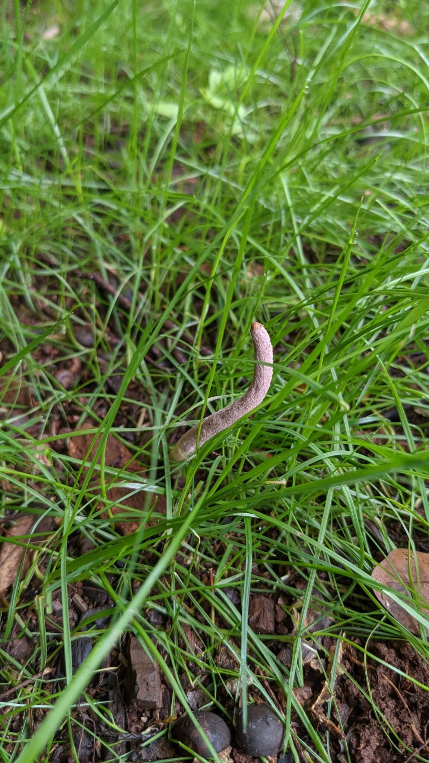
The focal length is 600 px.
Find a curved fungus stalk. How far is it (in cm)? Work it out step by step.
Pixel: (234, 407)
Endpoints: (182, 460), (271, 344)
Apparent size = sqrt((271 - 182)^2 + (460 - 344)^2) = 146 px
Actual size ≈ 6.1 cm
Distance from the camera = focal length * actual size / apparent size = 600 * 6.1 / 146 = 25.1 cm
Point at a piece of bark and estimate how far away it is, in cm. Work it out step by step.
Pixel: (143, 677)
Endpoints: (133, 636), (149, 709)
Apparent size = sqrt((149 - 133)^2 + (709 - 636)^2) = 75 px
Actual size ≈ 3.2 cm
Distance from the camera = focal length * actual size / apparent size = 600 * 3.2 / 75 = 25.6 cm
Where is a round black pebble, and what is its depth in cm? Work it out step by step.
Pixel: (208, 728)
Endpoints: (173, 728), (230, 737)
Apparent size = sqrt((230 - 173)^2 + (737 - 728)^2) = 58 px
Actual size ≈ 2.4 cm
Distance from the camera = focal length * actual size / apparent size = 600 * 2.4 / 58 = 24.8 cm
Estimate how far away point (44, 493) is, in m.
0.300
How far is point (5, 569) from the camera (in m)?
0.284
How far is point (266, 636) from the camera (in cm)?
27.0
